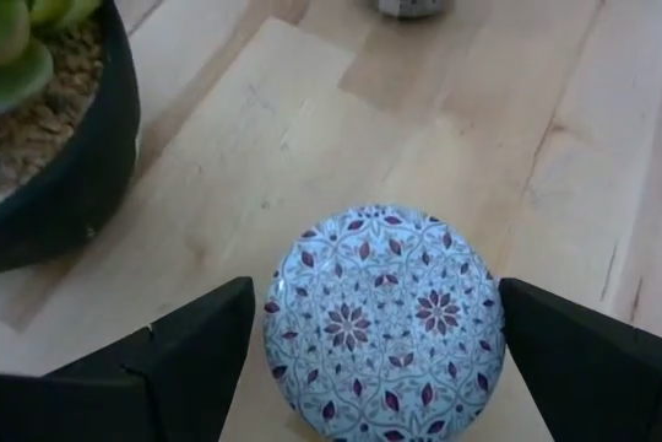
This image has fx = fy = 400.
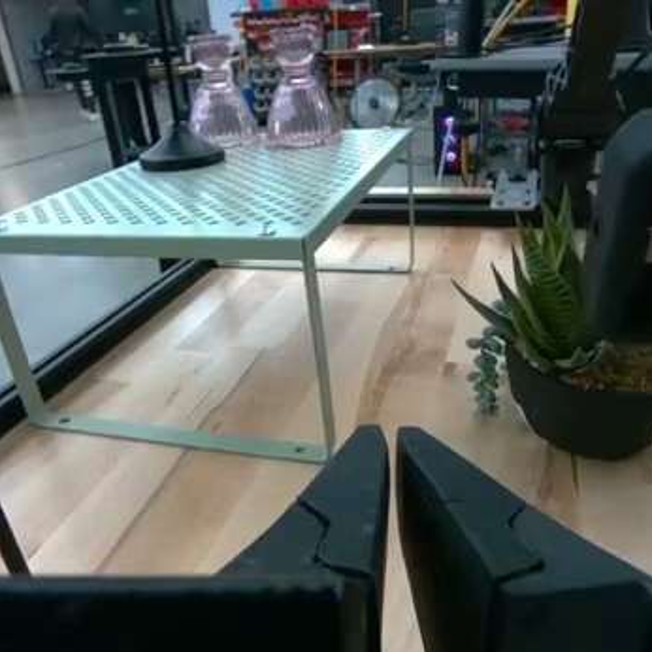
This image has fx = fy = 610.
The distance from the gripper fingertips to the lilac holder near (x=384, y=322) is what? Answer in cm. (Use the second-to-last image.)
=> 1.0 centimeters
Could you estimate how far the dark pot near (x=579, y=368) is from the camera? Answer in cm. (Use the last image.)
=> 33.6 centimeters
